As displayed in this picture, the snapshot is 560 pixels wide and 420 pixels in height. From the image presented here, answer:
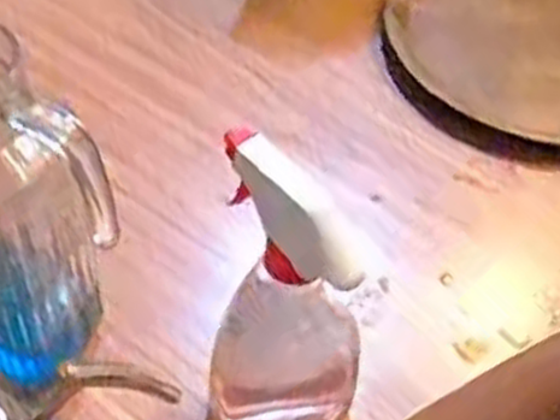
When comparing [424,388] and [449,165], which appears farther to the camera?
[449,165]

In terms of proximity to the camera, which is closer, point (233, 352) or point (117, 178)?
point (233, 352)

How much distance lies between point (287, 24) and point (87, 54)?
0.627ft

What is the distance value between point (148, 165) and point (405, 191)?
211mm

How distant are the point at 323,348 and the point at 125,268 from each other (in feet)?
0.679

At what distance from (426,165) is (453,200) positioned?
42 millimetres

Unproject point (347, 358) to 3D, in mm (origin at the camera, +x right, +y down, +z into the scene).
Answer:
(40, 90, 559)

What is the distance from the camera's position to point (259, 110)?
2.639 ft

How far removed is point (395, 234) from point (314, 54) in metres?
0.208

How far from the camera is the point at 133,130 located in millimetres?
786

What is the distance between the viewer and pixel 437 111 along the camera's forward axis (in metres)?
0.797

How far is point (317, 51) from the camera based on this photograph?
85.0cm

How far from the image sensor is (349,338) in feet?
1.829

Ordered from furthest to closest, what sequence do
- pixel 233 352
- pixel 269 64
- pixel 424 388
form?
pixel 269 64, pixel 424 388, pixel 233 352

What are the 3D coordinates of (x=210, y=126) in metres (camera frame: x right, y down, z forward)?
(-0.060, -0.071, 0.780)

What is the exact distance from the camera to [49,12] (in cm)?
88.8

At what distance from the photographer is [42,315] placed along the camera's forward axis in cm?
58.1

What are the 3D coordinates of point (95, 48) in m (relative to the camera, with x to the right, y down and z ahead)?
(-0.175, -0.154, 0.859)

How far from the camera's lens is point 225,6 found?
2.960ft

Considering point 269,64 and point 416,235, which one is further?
point 269,64

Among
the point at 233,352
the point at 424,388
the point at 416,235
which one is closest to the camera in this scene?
the point at 233,352

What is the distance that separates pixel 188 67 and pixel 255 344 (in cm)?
37.0

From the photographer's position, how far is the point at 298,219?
0.454 meters
